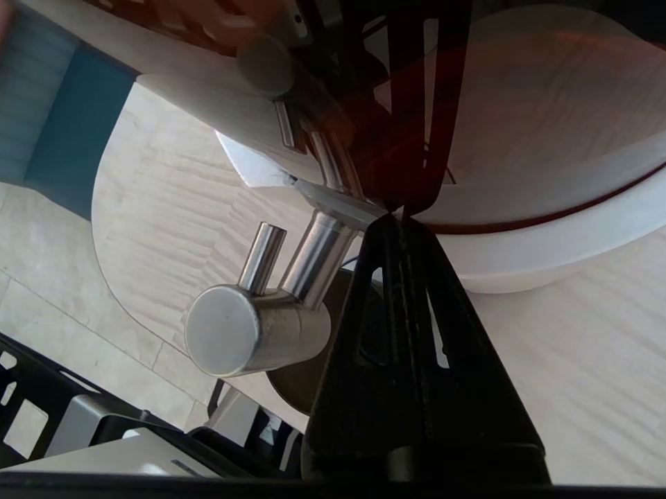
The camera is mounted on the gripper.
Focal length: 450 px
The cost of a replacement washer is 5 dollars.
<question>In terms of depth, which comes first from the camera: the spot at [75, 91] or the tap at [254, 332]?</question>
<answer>tap at [254, 332]</answer>
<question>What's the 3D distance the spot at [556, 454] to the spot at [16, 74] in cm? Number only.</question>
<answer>116.5</answer>
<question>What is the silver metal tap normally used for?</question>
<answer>It is normally used to control the flow of a liquid.</answer>
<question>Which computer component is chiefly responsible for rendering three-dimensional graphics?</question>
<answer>The graphics processing unit</answer>
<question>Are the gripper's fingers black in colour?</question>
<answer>Yes, the gripper's fingers are black.</answer>
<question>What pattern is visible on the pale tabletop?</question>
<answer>A light wood-grain pattern</answer>
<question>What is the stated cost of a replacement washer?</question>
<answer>The stated cost of a replacement washer is 5 dollars.</answer>
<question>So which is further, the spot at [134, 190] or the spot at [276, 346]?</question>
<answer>spot at [134, 190]</answer>
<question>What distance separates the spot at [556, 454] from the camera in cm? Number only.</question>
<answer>30.4</answer>
